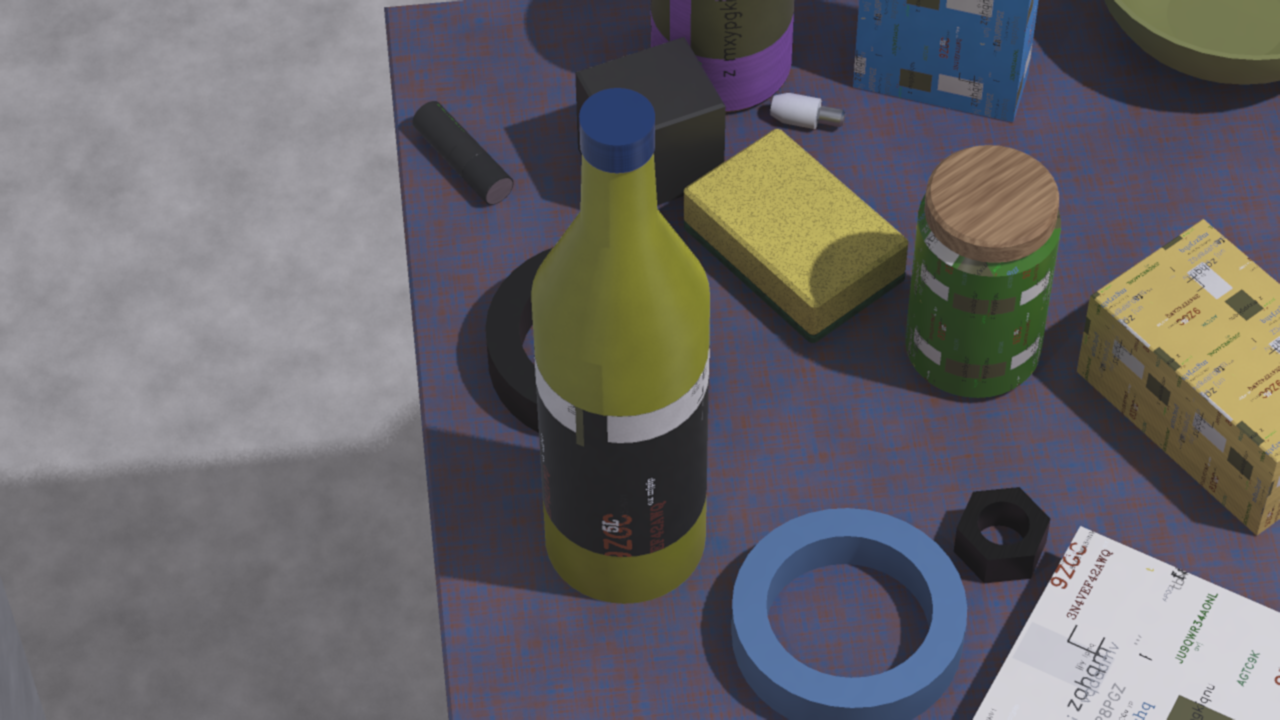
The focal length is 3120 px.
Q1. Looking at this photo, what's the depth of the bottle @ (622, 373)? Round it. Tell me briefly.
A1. 1.3 metres.

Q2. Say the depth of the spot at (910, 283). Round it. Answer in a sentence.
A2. That's 1.6 metres.

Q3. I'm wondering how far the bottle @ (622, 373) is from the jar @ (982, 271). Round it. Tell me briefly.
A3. 0.2 metres

